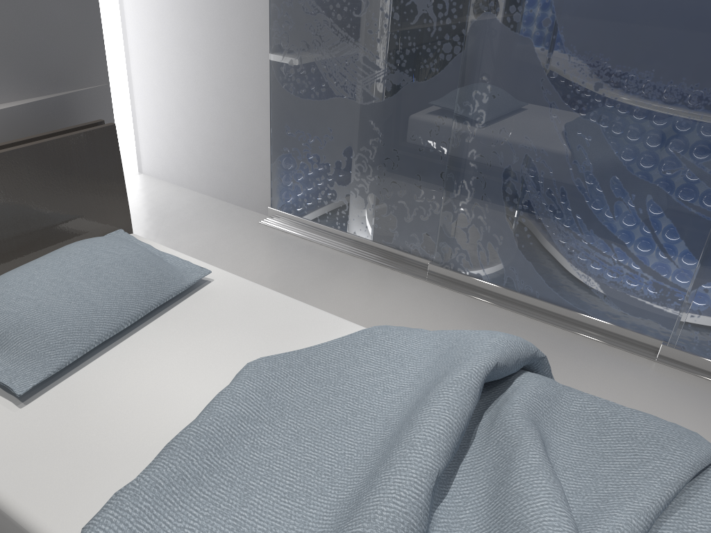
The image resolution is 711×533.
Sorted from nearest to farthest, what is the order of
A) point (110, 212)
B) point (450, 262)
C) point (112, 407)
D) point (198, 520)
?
point (198, 520) → point (112, 407) → point (110, 212) → point (450, 262)

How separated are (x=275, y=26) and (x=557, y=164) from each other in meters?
1.50

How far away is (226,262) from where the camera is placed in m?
3.03

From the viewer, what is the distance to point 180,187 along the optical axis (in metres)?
3.83

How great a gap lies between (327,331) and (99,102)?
1.31m

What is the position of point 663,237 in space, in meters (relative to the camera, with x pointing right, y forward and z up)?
(1.18, 2.37, 0.11)

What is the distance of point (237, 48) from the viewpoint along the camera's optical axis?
10.4ft

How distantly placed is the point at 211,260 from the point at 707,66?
222 cm

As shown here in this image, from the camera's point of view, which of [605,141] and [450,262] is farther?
[450,262]

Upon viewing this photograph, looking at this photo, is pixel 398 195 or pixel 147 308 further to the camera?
pixel 398 195

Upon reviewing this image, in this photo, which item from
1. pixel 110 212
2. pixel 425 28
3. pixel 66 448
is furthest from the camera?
pixel 425 28

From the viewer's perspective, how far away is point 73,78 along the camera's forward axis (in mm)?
2227

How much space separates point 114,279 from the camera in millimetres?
1783

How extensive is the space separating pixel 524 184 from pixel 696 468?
1.49m

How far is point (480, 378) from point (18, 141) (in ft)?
5.26

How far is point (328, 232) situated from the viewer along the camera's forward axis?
3.29m

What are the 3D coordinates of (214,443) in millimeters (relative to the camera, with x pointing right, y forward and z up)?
(-303, 1323, -380)

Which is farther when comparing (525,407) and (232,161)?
(232,161)

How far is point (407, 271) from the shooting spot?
3.04m

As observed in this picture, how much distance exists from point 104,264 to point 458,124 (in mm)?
1563

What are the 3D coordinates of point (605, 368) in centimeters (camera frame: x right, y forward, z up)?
(100, 246, -41)

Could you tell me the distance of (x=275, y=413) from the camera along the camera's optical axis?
57.3 inches

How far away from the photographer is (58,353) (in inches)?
61.8
